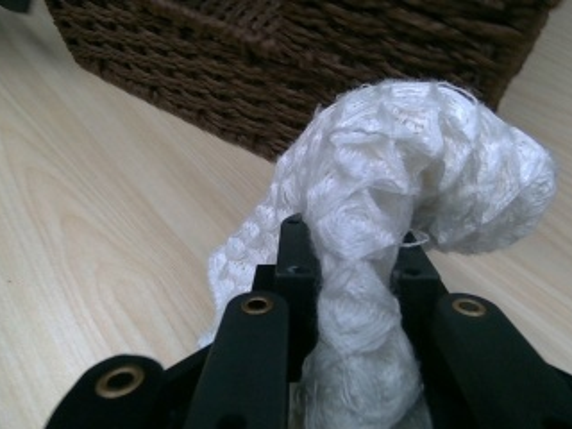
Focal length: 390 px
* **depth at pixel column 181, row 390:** 0.065 meters
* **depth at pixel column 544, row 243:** 0.196 meters
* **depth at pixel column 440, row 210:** 0.090 meters
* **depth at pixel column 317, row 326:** 0.078 meters
